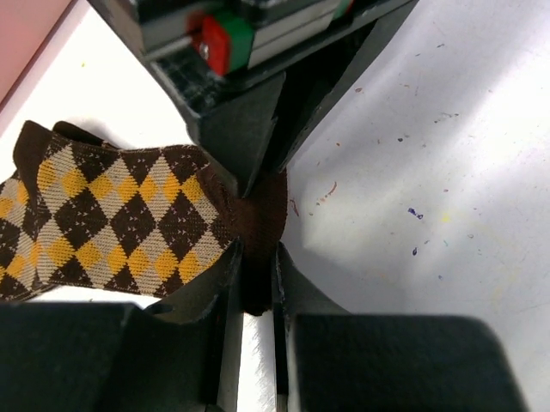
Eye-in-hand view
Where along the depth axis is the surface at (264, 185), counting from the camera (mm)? 147 mm
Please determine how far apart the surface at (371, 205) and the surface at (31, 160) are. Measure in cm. 18 cm
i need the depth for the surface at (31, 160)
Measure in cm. 18 cm
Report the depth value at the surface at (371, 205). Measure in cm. 15 cm
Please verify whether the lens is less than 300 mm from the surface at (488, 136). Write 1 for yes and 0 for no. 1
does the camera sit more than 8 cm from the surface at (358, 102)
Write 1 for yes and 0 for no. 1
